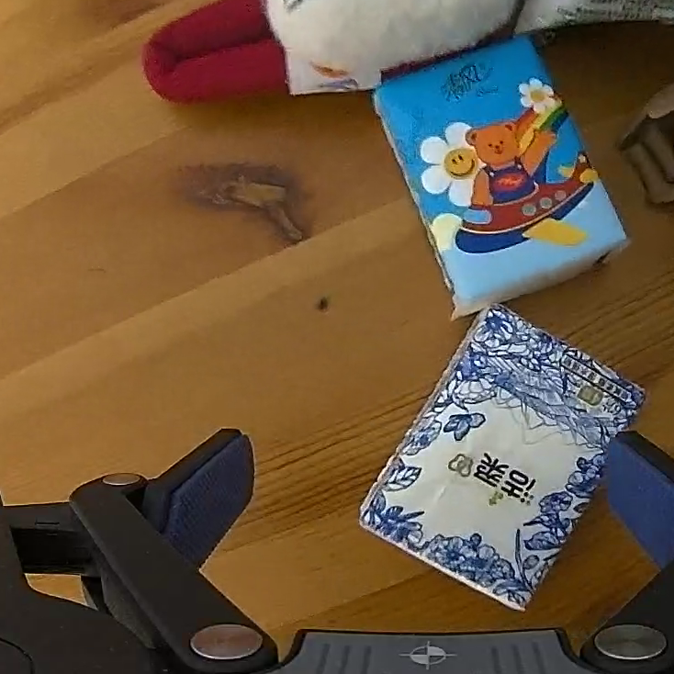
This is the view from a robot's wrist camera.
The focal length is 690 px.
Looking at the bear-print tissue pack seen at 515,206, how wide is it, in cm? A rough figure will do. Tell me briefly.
I'd estimate 4 cm.

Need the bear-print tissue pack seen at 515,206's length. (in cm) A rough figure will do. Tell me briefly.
Estimated 6 cm.

